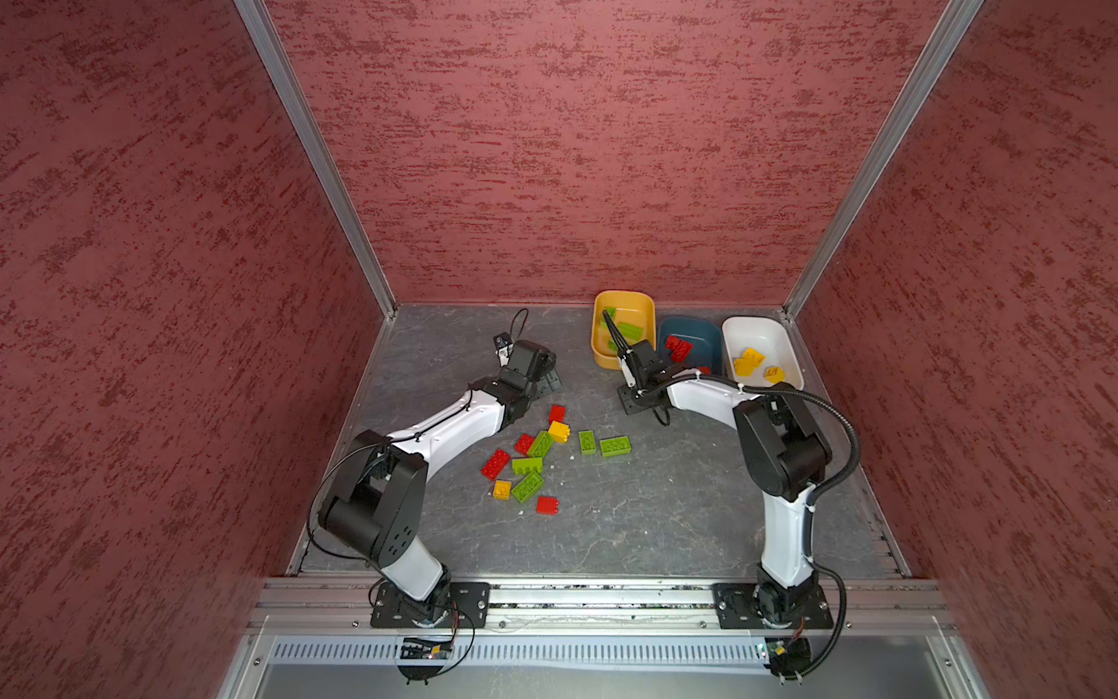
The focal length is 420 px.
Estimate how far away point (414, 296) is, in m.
1.26
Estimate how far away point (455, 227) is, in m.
1.06
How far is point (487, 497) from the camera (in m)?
0.88
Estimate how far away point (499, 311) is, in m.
1.23
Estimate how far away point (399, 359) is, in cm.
112.1
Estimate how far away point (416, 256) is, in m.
1.14
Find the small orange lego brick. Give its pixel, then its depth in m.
(502, 490), 0.883 m
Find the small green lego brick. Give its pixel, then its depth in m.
(587, 441), 0.947 m
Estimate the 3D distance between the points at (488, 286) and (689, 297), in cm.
59.0
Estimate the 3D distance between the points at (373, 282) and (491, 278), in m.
0.33
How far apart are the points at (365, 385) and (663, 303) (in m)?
0.86
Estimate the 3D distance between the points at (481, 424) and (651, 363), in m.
0.37
